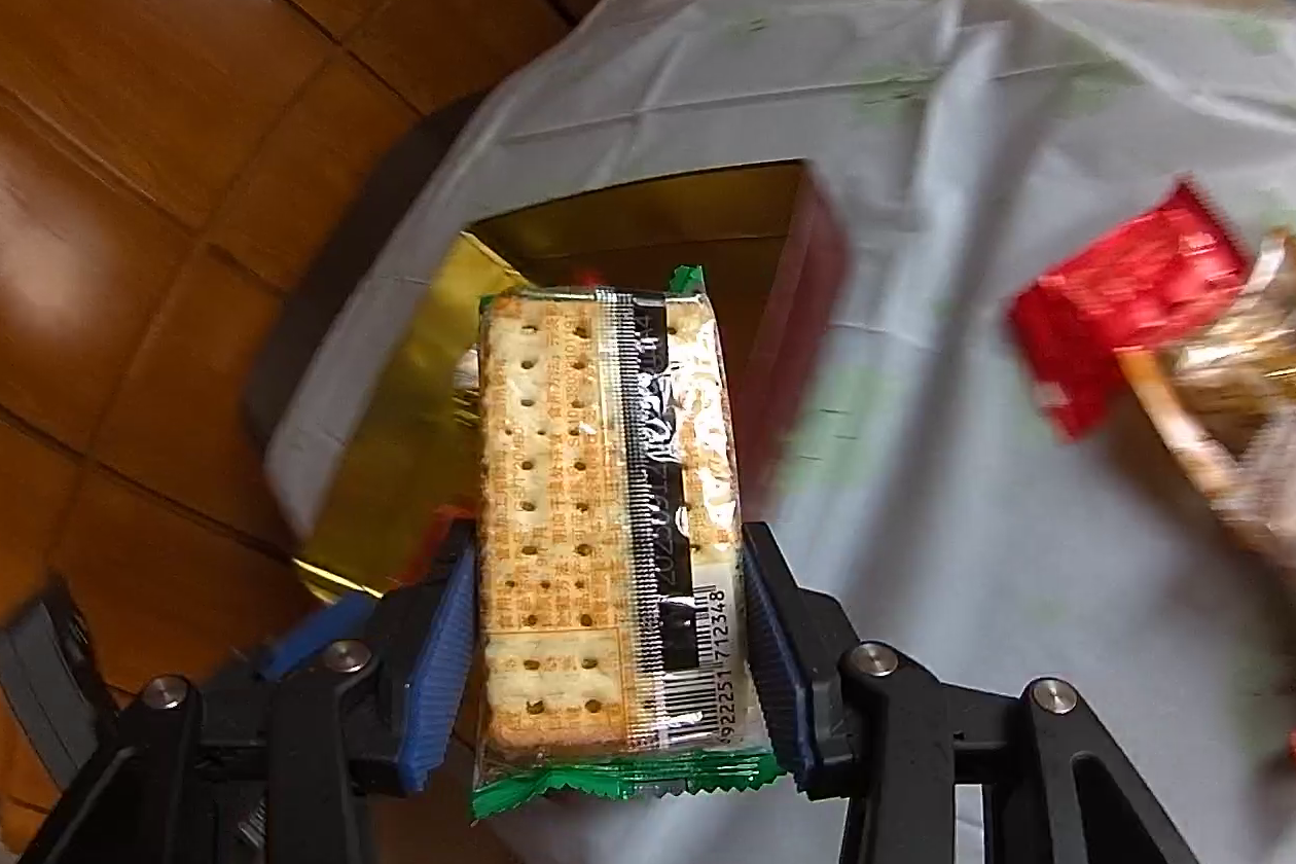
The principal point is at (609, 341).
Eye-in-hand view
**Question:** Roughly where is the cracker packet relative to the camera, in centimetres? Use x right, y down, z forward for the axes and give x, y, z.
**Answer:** [-0.1, 2.6, 10.4]

